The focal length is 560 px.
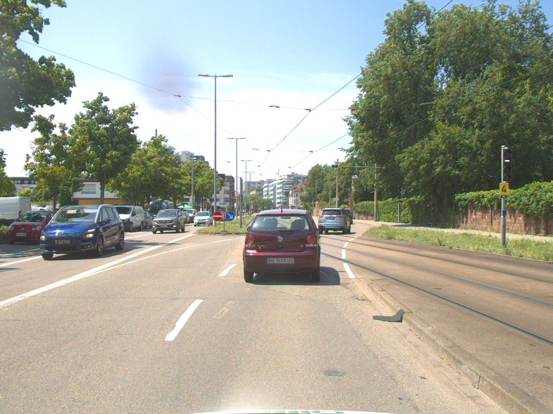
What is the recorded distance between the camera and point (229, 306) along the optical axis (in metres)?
8.77

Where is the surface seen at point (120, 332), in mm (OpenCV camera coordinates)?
(-1938, 1486, 6940)

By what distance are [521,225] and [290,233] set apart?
24.7 meters

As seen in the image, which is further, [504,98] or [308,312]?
[504,98]

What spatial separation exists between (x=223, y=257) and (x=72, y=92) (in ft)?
39.3

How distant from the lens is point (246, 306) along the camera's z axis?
876 cm

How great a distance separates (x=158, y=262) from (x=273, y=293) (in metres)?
6.78

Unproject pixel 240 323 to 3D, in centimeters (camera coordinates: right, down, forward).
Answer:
(-48, 150, 750)

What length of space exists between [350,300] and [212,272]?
472 centimetres

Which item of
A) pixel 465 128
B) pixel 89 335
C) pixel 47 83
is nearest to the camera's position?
pixel 89 335

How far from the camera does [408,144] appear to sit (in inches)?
1783

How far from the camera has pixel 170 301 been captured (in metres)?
9.23

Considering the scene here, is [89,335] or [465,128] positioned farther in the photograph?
[465,128]

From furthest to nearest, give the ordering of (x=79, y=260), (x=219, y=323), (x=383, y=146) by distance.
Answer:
1. (x=383, y=146)
2. (x=79, y=260)
3. (x=219, y=323)

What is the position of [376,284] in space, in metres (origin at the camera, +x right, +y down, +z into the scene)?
(1.91, 1.41, 10.72)

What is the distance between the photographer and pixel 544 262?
1543 cm

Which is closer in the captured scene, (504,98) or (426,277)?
(426,277)

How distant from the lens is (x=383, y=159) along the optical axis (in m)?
48.5

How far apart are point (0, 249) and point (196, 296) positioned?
16.0 metres

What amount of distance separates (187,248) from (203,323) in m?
14.2

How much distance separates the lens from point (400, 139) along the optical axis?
5253 centimetres

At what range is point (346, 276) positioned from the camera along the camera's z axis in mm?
12542

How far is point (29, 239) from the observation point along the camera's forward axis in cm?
2484
